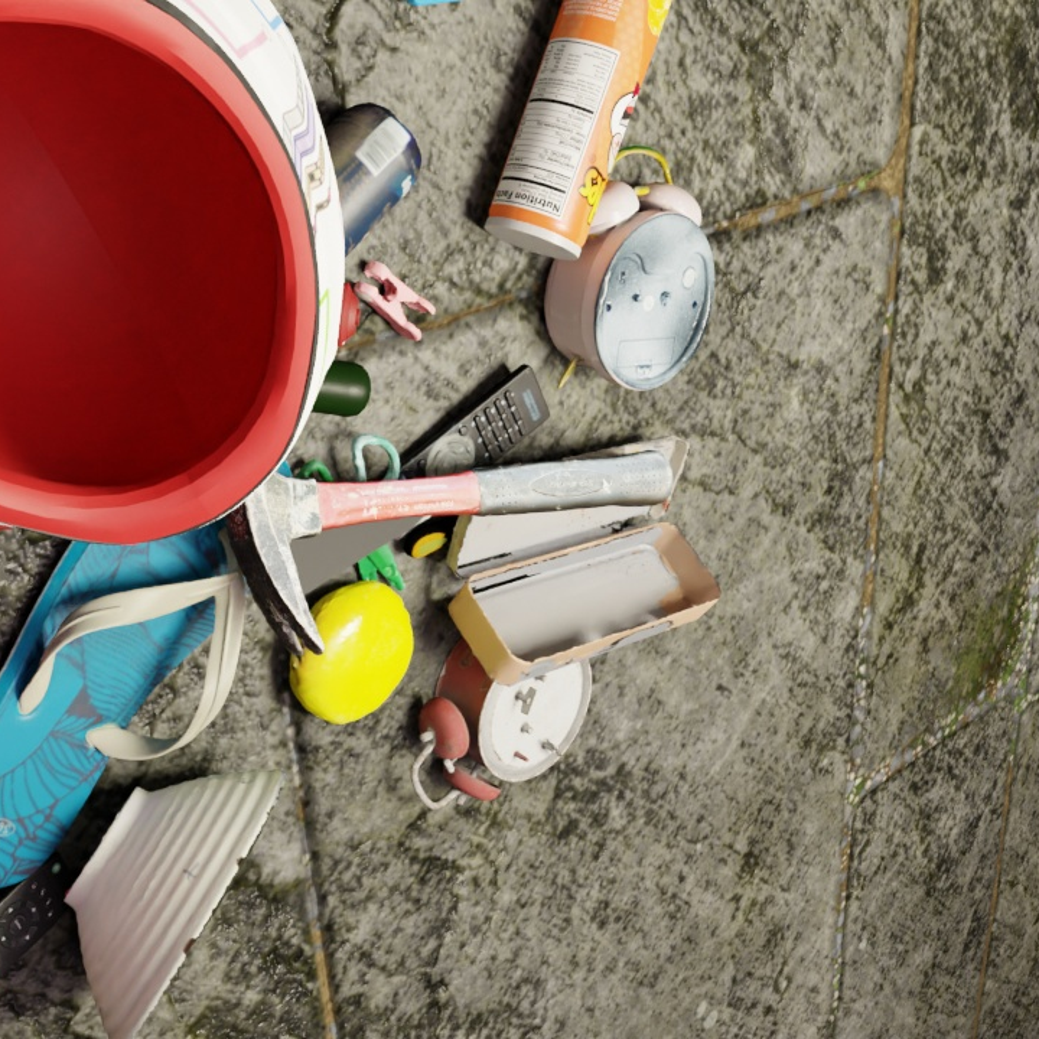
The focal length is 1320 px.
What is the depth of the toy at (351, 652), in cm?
83.8
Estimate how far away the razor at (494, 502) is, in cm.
89.2
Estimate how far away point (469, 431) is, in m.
0.849
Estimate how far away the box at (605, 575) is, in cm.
90.7
